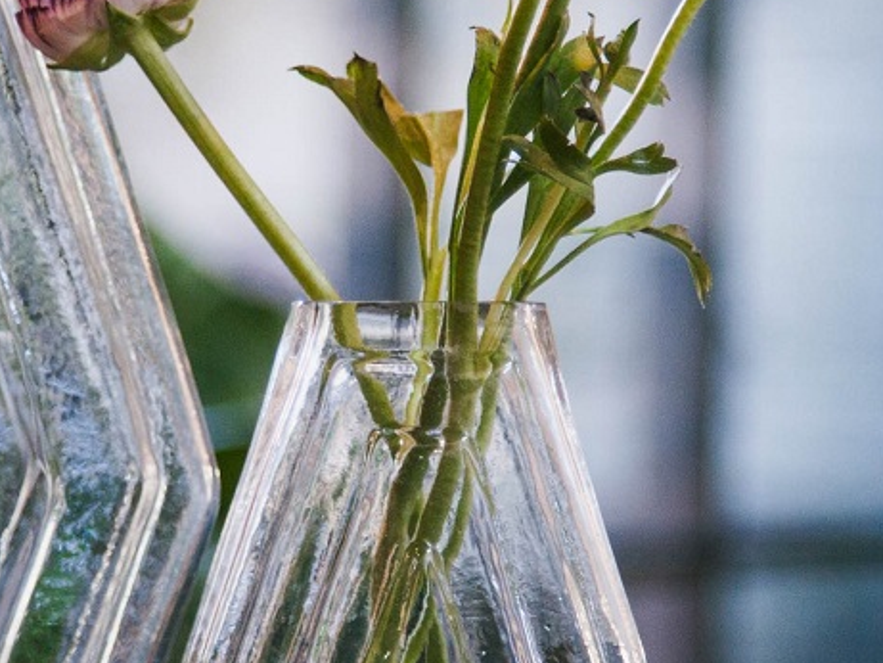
* **camera-to-green flower stem at (x=546, y=8) distance:** 30.6 in
* **the green flower stem at (x=546, y=8) → the green leaf on stem at (x=389, y=137) length:** 1.6 in
* **the green leaf on stem at (x=389, y=137) camera depth:** 31.0 in
* **estimated depth of the spot at pixel (x=123, y=487):** 33.0 in
* **direct distance the spot at pixel (x=123, y=487)–the spot at pixel (x=558, y=623):** 4.1 in
